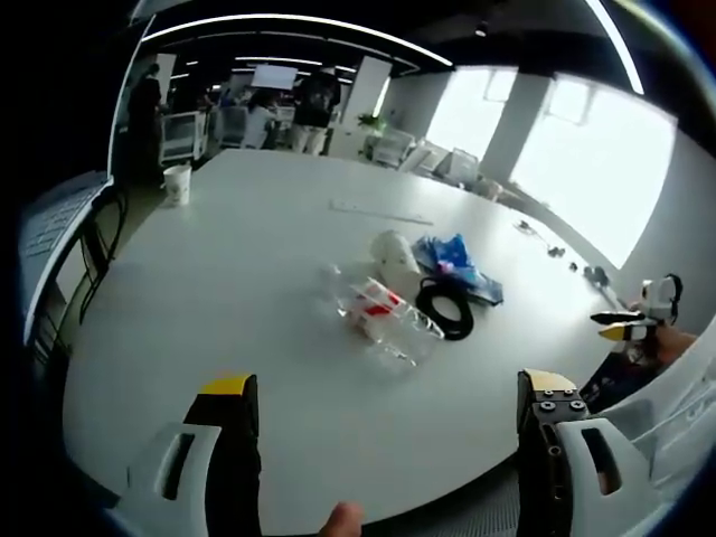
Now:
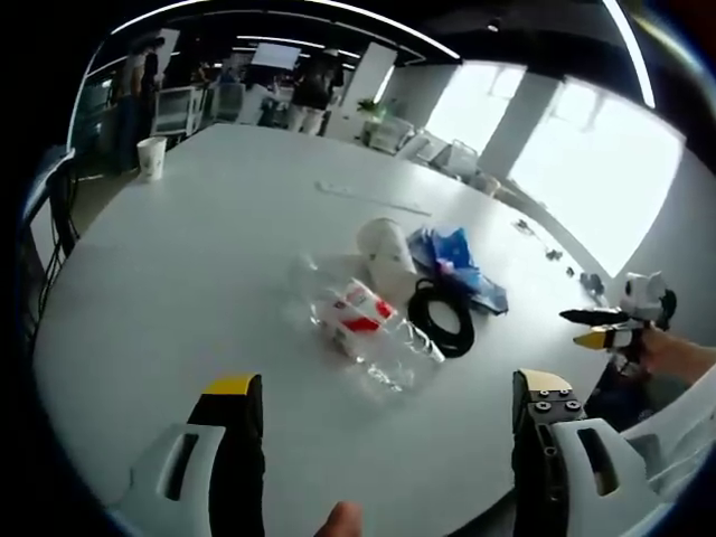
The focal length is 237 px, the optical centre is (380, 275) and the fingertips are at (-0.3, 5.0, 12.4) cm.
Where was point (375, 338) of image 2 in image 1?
[389, 320]
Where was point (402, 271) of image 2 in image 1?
[407, 271]
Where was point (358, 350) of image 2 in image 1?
[377, 333]
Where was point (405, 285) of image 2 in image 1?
[411, 283]
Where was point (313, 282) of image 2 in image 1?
[338, 282]
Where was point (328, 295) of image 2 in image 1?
[350, 292]
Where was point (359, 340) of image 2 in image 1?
[378, 324]
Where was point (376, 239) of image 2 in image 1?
[385, 248]
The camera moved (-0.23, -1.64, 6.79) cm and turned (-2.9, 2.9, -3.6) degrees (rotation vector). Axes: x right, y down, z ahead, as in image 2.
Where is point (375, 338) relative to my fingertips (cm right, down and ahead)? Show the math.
Match in image 1: (389, 320)
Lens distortion: small
Without the rotation = (389, 320) rotated by (2.9, -2.9, 3.6) degrees = (375, 308)
Parallax in y = 308 - 338 = -30 px
Pixels from centre = 308 - 275 = 33 px
Depth = (focal length × move down - pixels from centre × move ahead) / parallax = (237 × (-1.64) - 33 × 6.79) / (-30) = (-388.68 - 224.07) / (-30) = -612.75 / (-30) = 20.4 cm
Right of the camera = (x - centre x) × depth / focal length = (375 - 380) × 20.4 / 237 = -0.4 cm
Down from the camera = (y - centre y) × depth / focal length = (338 - 275) × 20.4 / 237 = 5.4 cm
Offset = (right, down, depth) - fingertips = (-0.4, 5.4, 20.4) - (-0.3, 5.0, 12.4) = (-0.1, 0.4, 8.0) cm
Between the fingers? no
